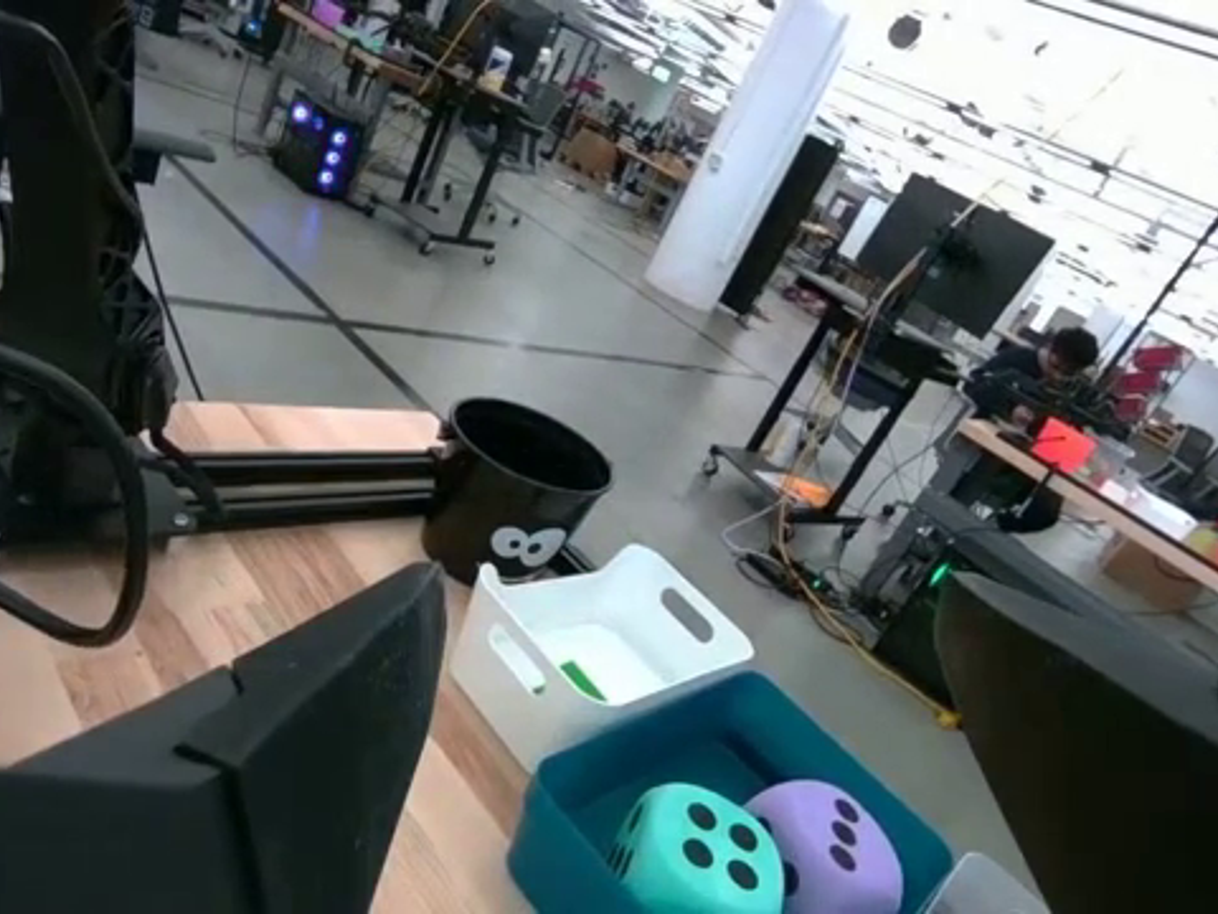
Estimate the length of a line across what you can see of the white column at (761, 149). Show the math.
Real size ≈ 50.7 cm
Opposite edges: (719, 128), (787, 162)
Size in pixels = √((787 − 719)² + (162 − 128)²) = 76 px
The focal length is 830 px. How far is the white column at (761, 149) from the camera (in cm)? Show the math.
Depth = focal length × real size ÷ size in pixels = 830 × 50.7 ÷ 76 = 553.7 cm
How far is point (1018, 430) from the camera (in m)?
3.13
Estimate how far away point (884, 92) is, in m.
5.62
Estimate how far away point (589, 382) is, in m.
4.28
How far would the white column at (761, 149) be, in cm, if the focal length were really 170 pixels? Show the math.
Depth = focal length × real size ÷ size in pixels = 170 × 50.7 ÷ 76 = 113.4 cm
